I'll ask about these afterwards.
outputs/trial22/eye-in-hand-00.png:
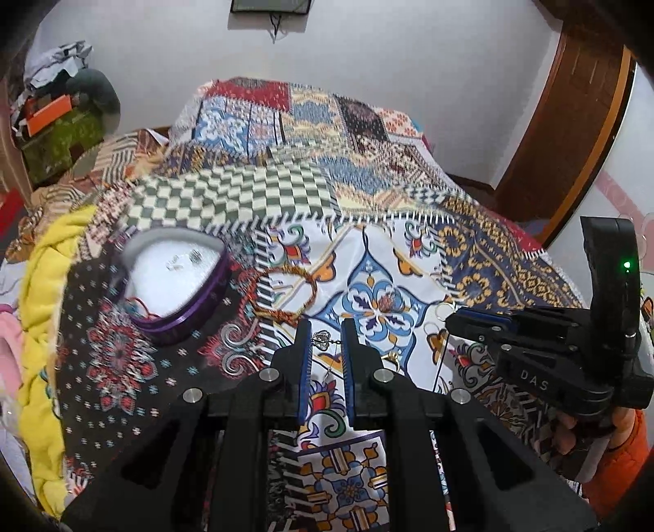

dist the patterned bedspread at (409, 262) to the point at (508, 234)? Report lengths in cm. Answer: 16.7 centimetres
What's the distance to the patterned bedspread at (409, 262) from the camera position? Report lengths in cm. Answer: 25.7 centimetres
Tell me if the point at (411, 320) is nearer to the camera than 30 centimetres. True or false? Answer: True
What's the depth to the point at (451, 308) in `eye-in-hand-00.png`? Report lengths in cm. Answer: 24.1 centimetres
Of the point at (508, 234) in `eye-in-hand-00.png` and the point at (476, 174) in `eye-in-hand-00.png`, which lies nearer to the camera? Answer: The point at (508, 234) in `eye-in-hand-00.png`
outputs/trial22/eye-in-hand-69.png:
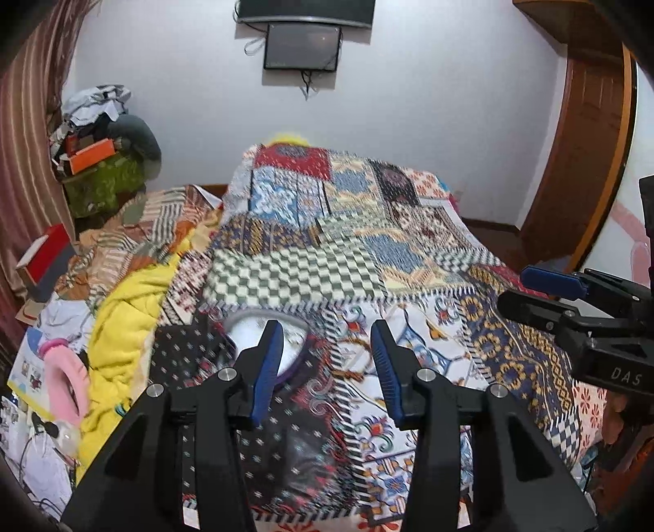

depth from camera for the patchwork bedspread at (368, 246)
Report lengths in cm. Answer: 44.9 centimetres
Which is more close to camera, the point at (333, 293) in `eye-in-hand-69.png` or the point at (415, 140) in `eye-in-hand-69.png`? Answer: The point at (333, 293) in `eye-in-hand-69.png`
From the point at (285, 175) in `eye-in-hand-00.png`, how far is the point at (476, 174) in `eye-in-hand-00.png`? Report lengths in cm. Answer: 221.7 centimetres
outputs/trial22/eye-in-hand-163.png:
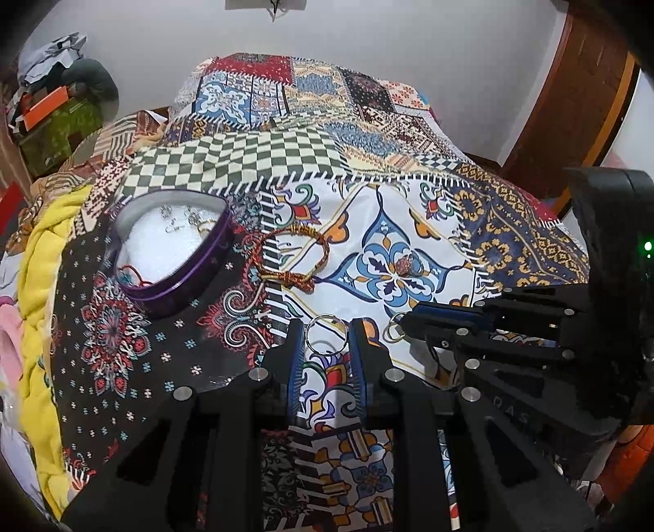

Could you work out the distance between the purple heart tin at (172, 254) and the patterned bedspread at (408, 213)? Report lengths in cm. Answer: 20.4 centimetres
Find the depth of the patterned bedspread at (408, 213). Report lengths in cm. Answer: 22.7 centimetres
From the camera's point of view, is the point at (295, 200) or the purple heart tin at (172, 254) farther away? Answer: The point at (295, 200)
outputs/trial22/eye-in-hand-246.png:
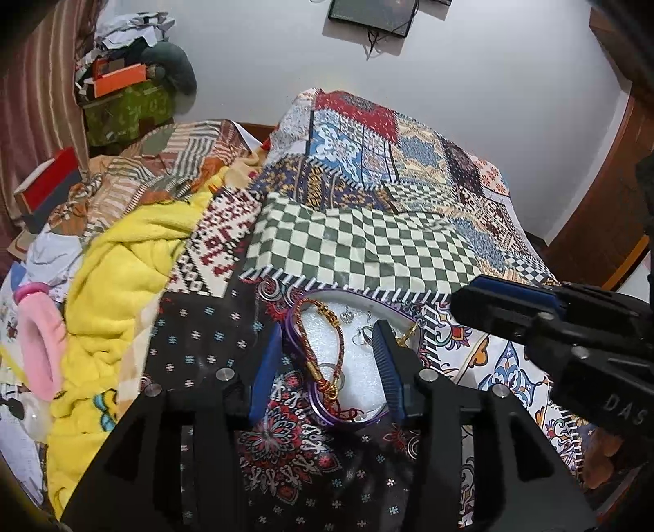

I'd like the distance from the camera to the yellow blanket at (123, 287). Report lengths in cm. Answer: 20.7 centimetres
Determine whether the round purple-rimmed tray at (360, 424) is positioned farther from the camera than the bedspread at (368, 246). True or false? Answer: False
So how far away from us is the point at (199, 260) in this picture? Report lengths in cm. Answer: 21.2 centimetres
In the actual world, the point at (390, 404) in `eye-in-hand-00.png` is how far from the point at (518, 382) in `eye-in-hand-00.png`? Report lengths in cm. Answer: 9.8 centimetres
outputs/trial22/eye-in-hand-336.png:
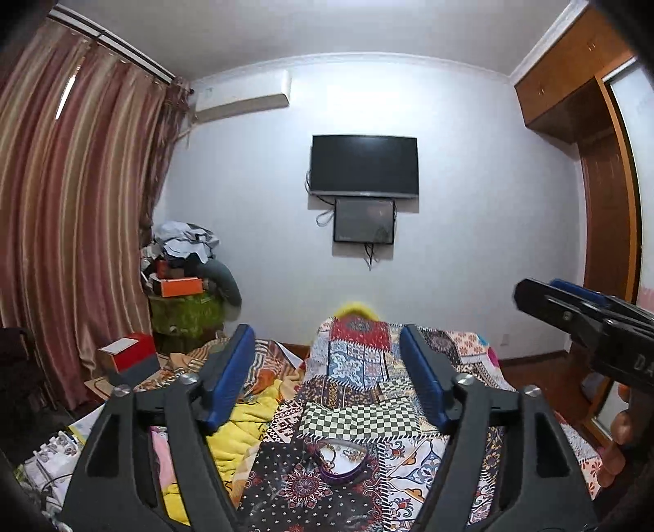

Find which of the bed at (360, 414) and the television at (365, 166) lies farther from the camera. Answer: The television
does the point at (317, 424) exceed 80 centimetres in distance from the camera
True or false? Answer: False
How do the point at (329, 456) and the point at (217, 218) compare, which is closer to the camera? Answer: The point at (329, 456)
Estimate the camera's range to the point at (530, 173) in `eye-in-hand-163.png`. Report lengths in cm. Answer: 140.3 centimetres
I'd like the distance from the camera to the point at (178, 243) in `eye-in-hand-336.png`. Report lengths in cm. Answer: 148.8 centimetres
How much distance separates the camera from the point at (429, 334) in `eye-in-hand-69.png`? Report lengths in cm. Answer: 31.2 centimetres
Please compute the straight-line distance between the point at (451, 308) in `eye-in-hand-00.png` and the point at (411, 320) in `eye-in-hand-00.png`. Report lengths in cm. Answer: 5.9 centimetres
